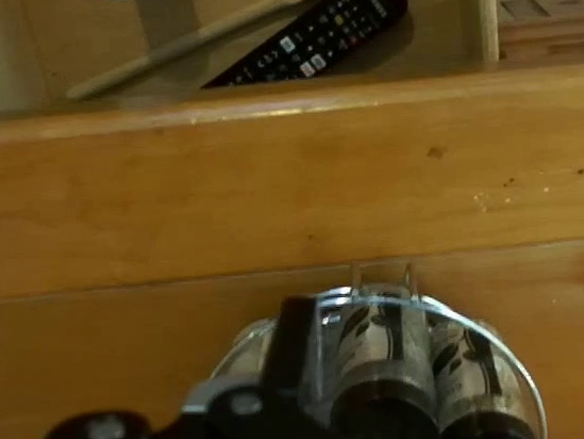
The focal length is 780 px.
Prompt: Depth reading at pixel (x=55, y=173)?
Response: 38 cm

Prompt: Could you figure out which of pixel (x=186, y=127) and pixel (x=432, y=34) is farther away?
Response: pixel (x=432, y=34)

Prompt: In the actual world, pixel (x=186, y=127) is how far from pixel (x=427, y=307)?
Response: 14 cm

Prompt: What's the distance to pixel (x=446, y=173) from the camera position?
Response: 37 cm

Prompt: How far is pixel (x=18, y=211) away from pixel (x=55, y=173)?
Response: 3 cm

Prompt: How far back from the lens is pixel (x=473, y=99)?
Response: 35 cm

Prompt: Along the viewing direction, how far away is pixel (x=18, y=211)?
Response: 39 cm

